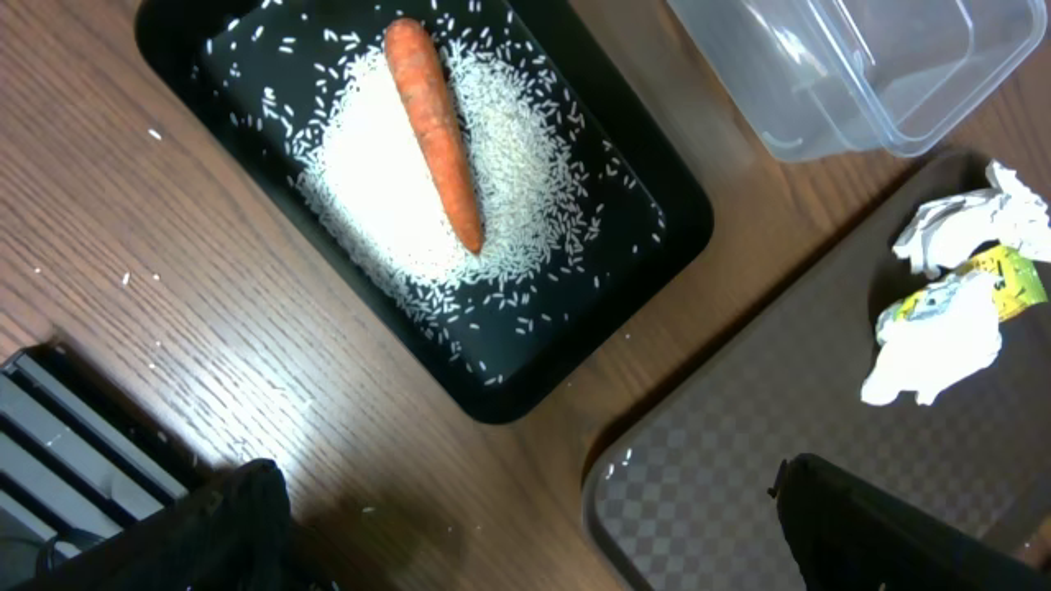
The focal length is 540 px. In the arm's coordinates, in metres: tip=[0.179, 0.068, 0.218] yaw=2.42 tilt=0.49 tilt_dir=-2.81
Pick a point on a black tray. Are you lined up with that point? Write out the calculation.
Black tray: at (662, 207)
Where the gripper would land: (428, 339)
Gap right in the image ≈ 0.147 m
Gap up in the image ≈ 0.083 m
Image right, in the arm's axes = (cos(yaw), sin(yaw)) = (cos(2.42), sin(2.42)) = (-0.751, 0.661)
Image up, in the arm's axes = (-sin(yaw), cos(yaw)) = (-0.661, -0.751)
Move = gap right × image right + gap up × image up = 0.147 × (-0.751, 0.661) + 0.083 × (-0.661, -0.751) = (-0.165, 0.035) m
New position = tip + move = (0.179, 0.068) + (-0.165, 0.035) = (0.014, 0.103) m
Distance to move = √((-0.165)² + 0.035²) = 0.169 m
Lined up (within 0.02 m)? 0.169 ≥ 0.02, so no
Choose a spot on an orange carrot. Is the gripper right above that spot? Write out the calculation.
Orange carrot: at (411, 50)
Where the gripper would land: (428, 339)
Gap right in the image ≈ -0.013 m
Gap up in the image ≈ 0.155 m
Image right, in the arm's axes = (cos(yaw), sin(yaw)) = (cos(2.42), sin(2.42)) = (-0.751, 0.661)
Image up, in the arm's axes = (-sin(yaw), cos(yaw)) = (-0.661, -0.751)
Move = gap right × image right + gap up × image up = -0.013 × (-0.751, 0.661) + 0.155 × (-0.661, -0.751) = (-0.093, -0.125) m
New position = tip + move = (0.179, 0.068) + (-0.093, -0.125) = (0.086, -0.057) m
Distance to move = √((-0.093)² + (-0.125)²) = 0.156 m
Lined up (within 0.02 m)? 0.156 ≥ 0.02, so no
